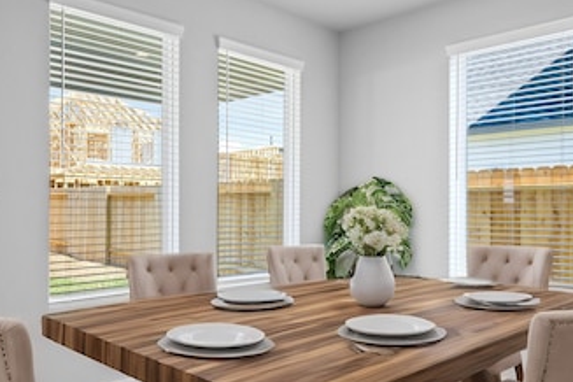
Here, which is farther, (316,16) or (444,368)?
(316,16)

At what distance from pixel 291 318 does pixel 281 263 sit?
1213 mm

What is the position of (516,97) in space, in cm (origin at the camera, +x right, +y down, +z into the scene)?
(159, -64, 405)

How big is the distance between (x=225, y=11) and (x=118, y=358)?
3174 millimetres

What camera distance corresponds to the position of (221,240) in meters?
4.00

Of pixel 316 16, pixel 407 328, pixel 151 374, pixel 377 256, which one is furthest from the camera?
pixel 316 16

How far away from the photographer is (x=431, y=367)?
4.23 ft

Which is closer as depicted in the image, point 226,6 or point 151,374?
point 151,374

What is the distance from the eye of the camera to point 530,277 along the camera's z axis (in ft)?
9.77

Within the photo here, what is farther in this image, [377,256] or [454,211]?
[454,211]

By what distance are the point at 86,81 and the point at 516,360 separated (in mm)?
2767

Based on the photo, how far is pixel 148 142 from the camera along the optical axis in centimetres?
358

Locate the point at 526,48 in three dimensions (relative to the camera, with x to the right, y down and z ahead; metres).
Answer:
(1.64, -0.97, 4.02)

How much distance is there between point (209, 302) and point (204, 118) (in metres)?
2.04

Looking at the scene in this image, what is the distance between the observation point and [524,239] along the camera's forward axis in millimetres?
3959

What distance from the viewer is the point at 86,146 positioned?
10.8 feet

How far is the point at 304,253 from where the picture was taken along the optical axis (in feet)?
10.4

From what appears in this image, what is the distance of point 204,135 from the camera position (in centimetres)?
388

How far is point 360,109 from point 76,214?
262 cm

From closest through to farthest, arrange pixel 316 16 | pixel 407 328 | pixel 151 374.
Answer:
pixel 151 374 < pixel 407 328 < pixel 316 16

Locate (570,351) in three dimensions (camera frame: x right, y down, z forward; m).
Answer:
(0.54, 0.31, 1.08)

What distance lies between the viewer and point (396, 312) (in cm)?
195

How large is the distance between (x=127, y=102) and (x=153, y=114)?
20 centimetres
